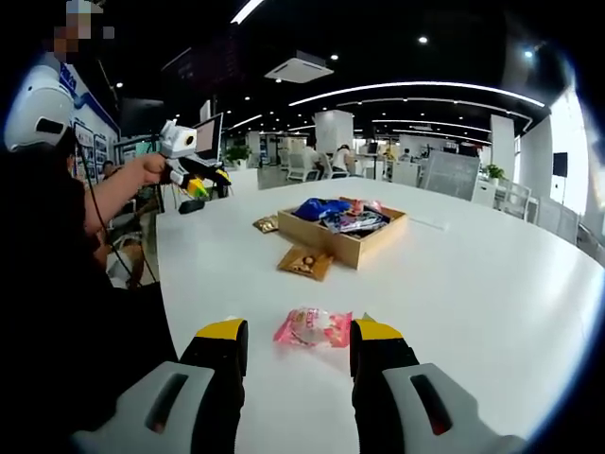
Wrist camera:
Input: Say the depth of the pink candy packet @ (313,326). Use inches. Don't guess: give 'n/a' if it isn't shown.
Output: 6.3 in
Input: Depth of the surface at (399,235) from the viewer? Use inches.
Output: 14.6 in
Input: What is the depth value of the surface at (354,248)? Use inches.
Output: 10.9 in
